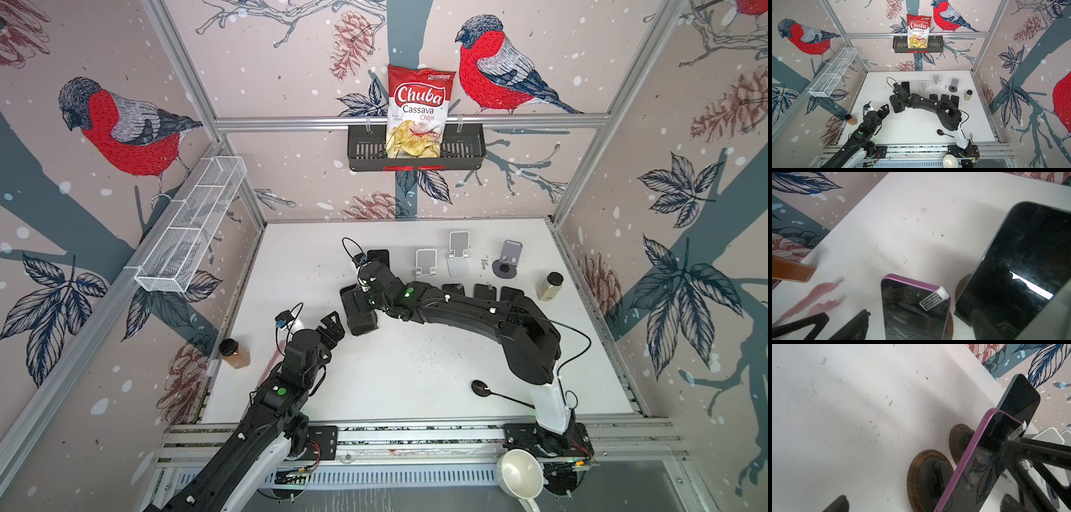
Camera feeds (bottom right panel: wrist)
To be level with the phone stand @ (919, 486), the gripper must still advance 0.09 m.
